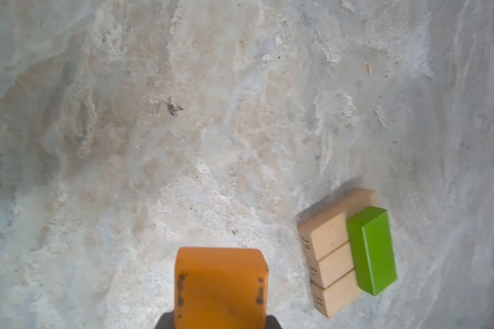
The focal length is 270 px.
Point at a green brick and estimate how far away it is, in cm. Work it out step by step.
Pixel: (368, 226)
Opposite edges: (352, 254), (392, 247)
Size in the image = √((392 - 352)² + (254 - 247)²) = 41 px
Actual size ≈ 3.3 cm
Distance from the camera = focal length · actual size / size in the image = 270 · 3.3 / 41 = 21.7 cm
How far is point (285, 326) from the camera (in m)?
0.219
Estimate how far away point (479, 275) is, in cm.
33.8
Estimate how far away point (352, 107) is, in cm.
22.7
